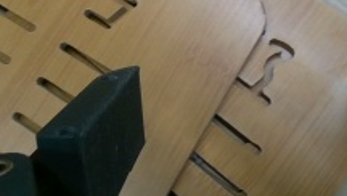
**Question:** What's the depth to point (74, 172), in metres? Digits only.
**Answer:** 0.069

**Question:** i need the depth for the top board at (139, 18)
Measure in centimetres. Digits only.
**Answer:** 13.6

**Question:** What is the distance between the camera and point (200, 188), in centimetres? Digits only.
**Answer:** 12.2

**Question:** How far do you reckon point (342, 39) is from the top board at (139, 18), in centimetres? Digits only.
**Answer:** 7.6

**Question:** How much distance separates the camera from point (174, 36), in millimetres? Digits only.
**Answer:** 131

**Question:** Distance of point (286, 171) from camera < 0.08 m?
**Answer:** No.

